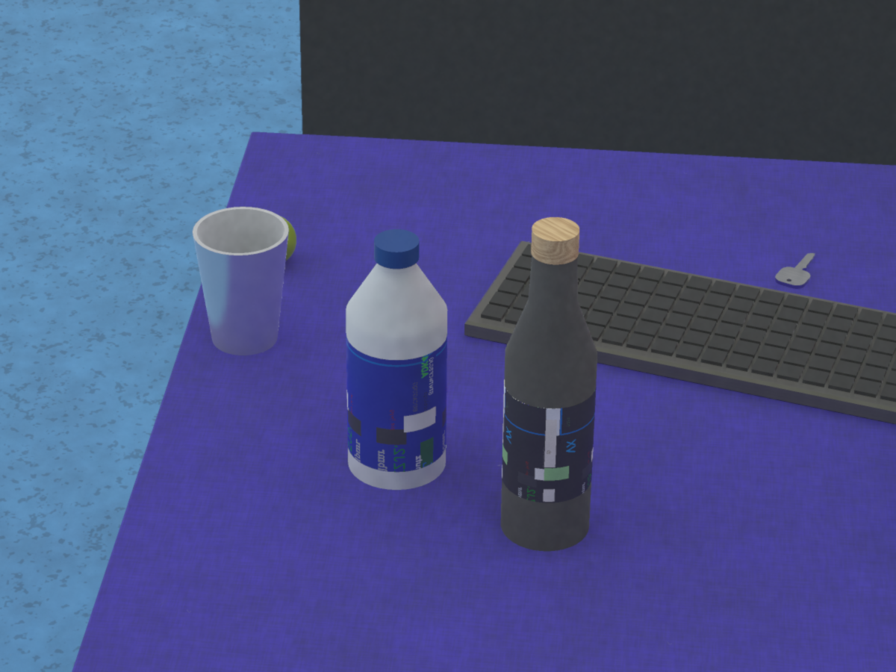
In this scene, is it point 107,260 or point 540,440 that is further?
point 107,260

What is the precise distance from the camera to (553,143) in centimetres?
260.6

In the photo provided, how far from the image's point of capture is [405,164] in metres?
2.177

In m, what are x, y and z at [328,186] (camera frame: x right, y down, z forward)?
(-0.098, -0.124, 2.144)

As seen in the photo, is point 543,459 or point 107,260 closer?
point 543,459

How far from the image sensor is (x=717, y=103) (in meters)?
2.565

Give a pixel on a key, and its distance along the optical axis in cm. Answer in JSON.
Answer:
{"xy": [795, 274], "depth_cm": 202.7}

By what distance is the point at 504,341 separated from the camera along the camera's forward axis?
76.41 inches

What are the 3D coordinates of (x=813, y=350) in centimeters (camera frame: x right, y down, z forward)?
(27.0, 1.1, 191.5)

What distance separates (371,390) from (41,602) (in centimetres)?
105.1

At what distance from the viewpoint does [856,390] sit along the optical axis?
186.6cm

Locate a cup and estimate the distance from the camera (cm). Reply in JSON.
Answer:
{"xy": [242, 276], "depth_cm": 188.1}

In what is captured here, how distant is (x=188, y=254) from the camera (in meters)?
3.298

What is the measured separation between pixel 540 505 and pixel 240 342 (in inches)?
12.54

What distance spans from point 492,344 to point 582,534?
9.74 inches

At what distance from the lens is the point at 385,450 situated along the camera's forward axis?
1770mm

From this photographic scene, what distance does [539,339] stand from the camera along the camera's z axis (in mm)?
1652

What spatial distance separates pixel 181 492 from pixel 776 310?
482 mm

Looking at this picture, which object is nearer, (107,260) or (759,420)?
(759,420)
